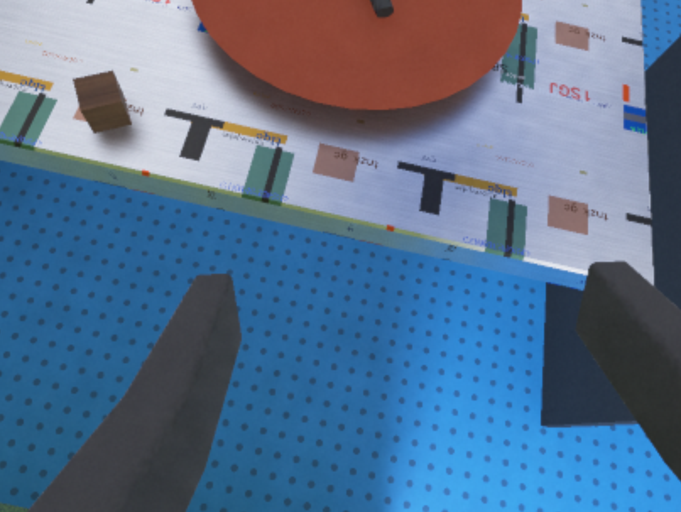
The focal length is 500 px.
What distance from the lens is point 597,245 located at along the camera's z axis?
33.0 centimetres

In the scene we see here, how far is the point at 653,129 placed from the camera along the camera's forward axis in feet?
2.743

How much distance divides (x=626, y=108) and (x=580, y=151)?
5.7 cm

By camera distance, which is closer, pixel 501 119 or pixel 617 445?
pixel 501 119

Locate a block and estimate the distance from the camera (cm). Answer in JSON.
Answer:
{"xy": [102, 102], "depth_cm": 29.6}

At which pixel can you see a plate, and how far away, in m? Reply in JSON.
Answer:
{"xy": [326, 14], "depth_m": 0.365}

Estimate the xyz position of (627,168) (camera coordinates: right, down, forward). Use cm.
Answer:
(20.0, -6.1, 35.4)

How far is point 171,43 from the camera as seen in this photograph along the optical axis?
1.133ft

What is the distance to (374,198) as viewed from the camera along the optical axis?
0.323 meters

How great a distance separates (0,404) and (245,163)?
85.5cm

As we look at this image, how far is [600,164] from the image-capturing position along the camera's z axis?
1.156 ft

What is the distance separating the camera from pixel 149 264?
3.315 ft

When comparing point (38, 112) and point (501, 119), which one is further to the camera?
point (501, 119)

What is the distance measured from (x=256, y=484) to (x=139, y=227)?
0.551 meters

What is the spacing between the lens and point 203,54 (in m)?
0.345

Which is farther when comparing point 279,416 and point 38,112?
point 279,416

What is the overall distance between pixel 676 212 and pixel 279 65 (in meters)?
0.669

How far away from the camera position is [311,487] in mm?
910

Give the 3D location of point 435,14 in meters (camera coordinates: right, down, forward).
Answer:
(0.071, -0.182, 0.377)
